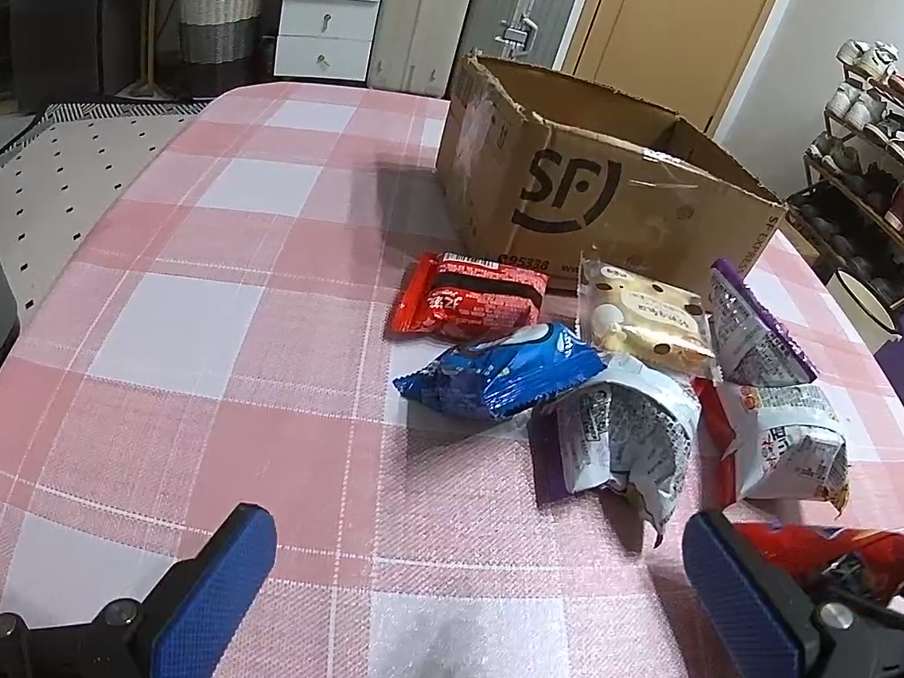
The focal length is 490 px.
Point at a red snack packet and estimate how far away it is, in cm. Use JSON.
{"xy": [454, 298], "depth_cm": 29.4}
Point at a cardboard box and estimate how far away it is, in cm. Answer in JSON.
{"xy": [556, 168], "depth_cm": 28.5}
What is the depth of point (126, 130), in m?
1.568
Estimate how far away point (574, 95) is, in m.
0.432
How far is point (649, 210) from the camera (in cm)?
31.8
